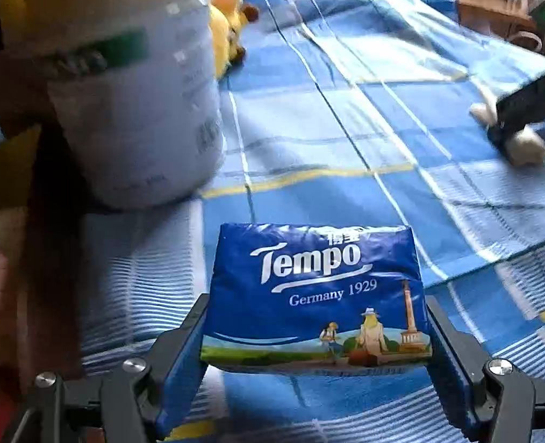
**Question:** Can you tell me whether the blue checked bed cover at pixel (363, 115) or the cloth at pixel (499, 211) is closer to the camera?
**Answer:** The cloth

**Question:** Taking depth into account, what's the distance between the tall white tin at pixel (137, 88) and the blue checked bed cover at pixel (363, 115)?
**Answer:** 212 millimetres

**Question:** what depth is the tall white tin at pixel (137, 88) at
**Answer:** 163 millimetres

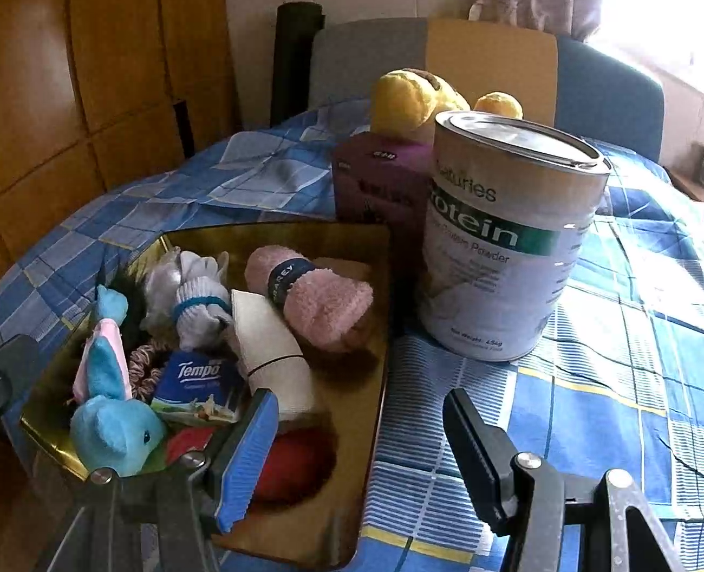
**Question:** Can you tell me whether the Tempo tissue pack at pixel (193, 385) or the yellow plush toy at pixel (416, 94) is closer to the camera?
**Answer:** The Tempo tissue pack

**Question:** Taking depth into account, what's the distance between the white roll at pixel (273, 355) and the Tempo tissue pack at pixel (193, 385)?
**Answer:** 66 millimetres

**Question:** what depth is the white roll at pixel (273, 355) at
**Answer:** 202 millimetres

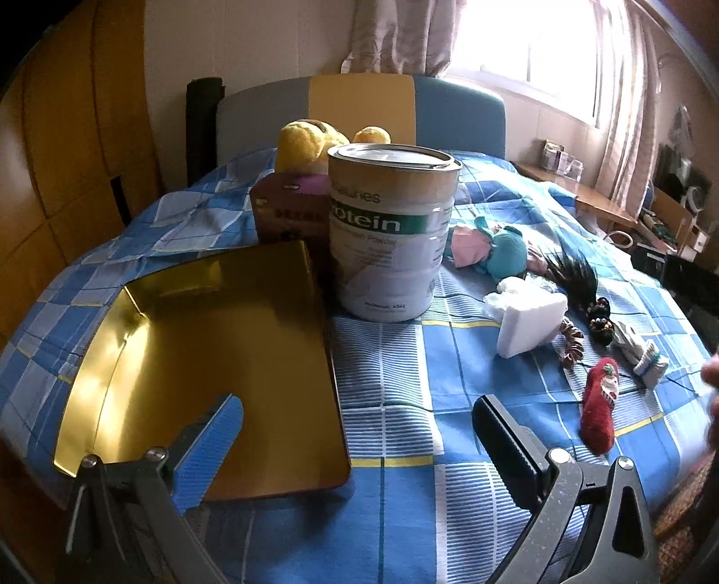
**Question:** Can you tell me whether the point at (430, 313) or the white sponge block at pixel (530, 321) is closer to the camera?
**Answer:** The white sponge block at pixel (530, 321)

**Question:** Taking depth into account, what's the distance between the maroon box at pixel (292, 215) and the tall white protein powder can at pixel (391, 233)?
**Answer:** 134 millimetres

**Question:** what depth is the empty gold tin tray at pixel (188, 359) at
**Answer:** 254 millimetres

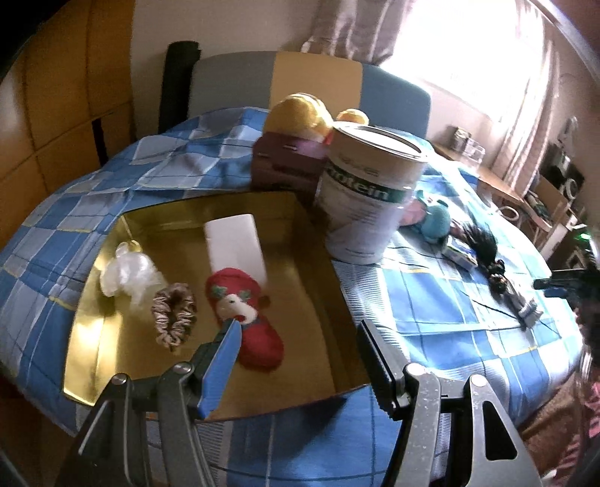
**Question:** Can you tell me whether the point at (343, 145) or the point at (422, 266) is closer to the camera?
**Answer:** The point at (343, 145)

**Question:** Taking depth into account, what's the distance between the gold tray at pixel (322, 269) and the point at (343, 145)?
**Answer:** 139 millimetres

**Question:** what depth is the gold tray at pixel (322, 269) at
**Answer:** 246 millimetres

